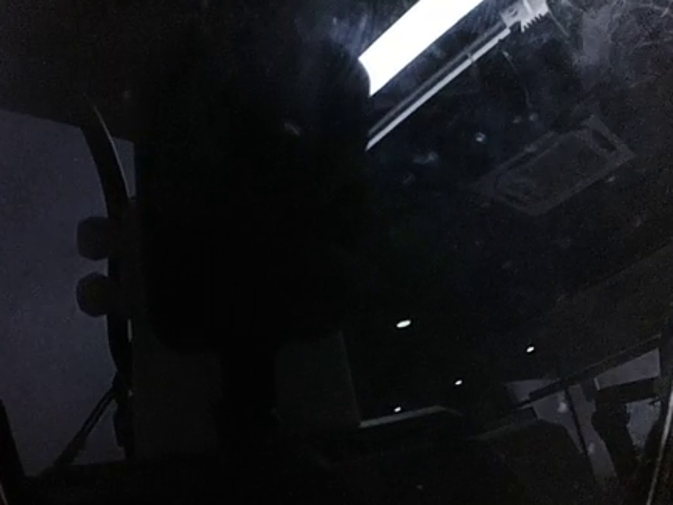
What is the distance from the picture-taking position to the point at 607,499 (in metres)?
0.055

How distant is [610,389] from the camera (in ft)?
0.176

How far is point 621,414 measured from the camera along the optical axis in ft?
0.177

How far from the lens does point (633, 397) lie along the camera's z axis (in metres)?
0.054
